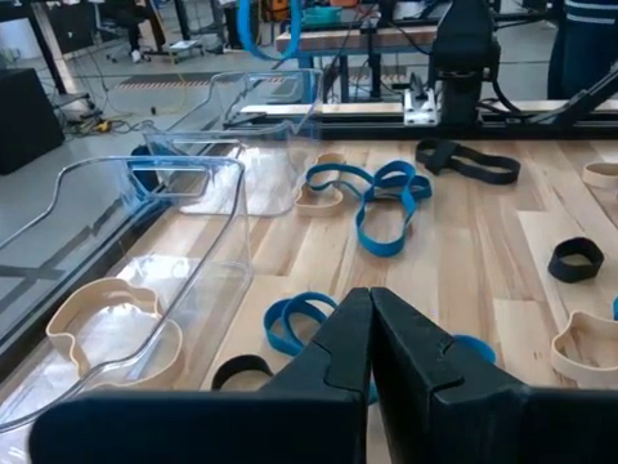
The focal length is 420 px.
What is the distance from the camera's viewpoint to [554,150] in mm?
552

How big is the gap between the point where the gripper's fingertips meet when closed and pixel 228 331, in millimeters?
249

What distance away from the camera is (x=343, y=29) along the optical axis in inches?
62.59

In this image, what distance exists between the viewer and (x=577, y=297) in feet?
1.065

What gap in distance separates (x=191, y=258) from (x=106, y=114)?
389.8 centimetres

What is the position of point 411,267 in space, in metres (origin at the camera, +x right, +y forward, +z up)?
(0.095, 0.379, -0.033)

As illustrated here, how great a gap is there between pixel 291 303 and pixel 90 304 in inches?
7.10

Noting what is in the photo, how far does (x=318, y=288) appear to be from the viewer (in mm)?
371

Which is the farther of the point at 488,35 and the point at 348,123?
the point at 348,123

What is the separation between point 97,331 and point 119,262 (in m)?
0.099

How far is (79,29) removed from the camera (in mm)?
4453

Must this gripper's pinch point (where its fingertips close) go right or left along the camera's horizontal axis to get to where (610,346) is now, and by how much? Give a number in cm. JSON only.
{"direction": "right", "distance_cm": 19.8}

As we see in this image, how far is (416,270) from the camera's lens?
0.376m

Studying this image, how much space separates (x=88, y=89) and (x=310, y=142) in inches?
178.21

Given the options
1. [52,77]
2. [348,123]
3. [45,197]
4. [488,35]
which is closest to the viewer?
[488,35]

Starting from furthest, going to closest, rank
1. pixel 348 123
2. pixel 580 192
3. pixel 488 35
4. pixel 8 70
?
pixel 8 70
pixel 348 123
pixel 488 35
pixel 580 192

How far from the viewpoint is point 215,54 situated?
5495 millimetres

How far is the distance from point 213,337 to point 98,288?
123mm

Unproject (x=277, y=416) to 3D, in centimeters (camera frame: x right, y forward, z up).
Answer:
(-0.3, 3.5, -1.6)

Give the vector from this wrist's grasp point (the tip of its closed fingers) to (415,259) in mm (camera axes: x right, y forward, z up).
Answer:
(84, 281, -6)

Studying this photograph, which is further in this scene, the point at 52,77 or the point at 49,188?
the point at 52,77

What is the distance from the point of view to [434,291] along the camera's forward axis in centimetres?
34.9

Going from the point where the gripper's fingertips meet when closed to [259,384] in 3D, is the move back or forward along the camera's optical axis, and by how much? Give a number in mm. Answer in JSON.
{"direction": "forward", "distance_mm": 181}

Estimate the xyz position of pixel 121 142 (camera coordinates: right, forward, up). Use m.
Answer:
(-1.454, 3.340, 0.698)

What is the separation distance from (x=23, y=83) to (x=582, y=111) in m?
3.547

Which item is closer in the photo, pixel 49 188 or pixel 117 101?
pixel 49 188

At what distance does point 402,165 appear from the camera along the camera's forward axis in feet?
1.638
